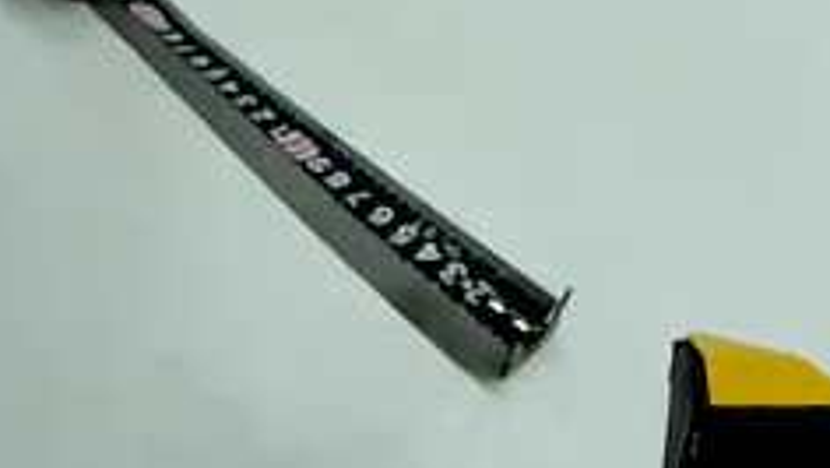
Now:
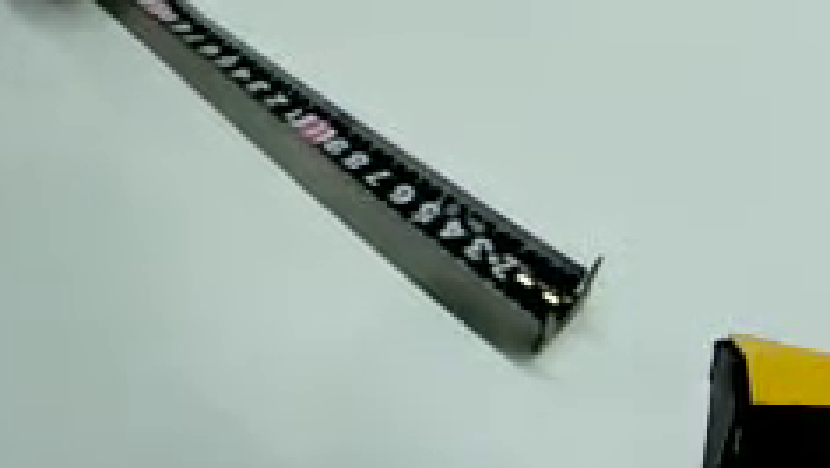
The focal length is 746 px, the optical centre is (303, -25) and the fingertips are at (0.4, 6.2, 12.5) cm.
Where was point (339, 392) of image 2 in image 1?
[313, 404]
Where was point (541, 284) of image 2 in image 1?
[512, 311]
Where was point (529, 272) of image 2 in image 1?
[501, 299]
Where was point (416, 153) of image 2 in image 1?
[397, 175]
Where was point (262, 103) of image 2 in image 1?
[248, 117]
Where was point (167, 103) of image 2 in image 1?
[156, 112]
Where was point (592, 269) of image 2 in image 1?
[562, 299]
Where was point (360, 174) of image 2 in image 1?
[341, 193]
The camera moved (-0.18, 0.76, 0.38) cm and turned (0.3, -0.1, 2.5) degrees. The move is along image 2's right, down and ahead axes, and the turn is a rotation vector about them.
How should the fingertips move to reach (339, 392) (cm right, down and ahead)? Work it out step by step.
Same point in image 1: (313, 404)
Lens distortion: too large to triangulate
Depth by eye ≈ 17.0 cm
Right of the camera ≈ 0.9 cm
Down from the camera ≈ 10.7 cm
From the fingertips = (right, down, depth) - fingertips = (0.9, 10.7, 17.0) - (0.4, 6.2, 12.5) = (0.5, 4.5, 4.5) cm
Between the fingers? no
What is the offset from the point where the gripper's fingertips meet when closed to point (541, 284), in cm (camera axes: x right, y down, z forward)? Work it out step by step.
Same point in image 1: (512, 311)
Lens distortion: too large to triangulate
Depth by eye ≈ 17.8 cm
Right of the camera ≈ 6.3 cm
Down from the camera ≈ 8.1 cm
From the fingertips = (right, down, depth) - fingertips = (6.3, 8.1, 17.8) - (0.4, 6.2, 12.5) = (5.9, 1.9, 5.3) cm
Between the fingers? no
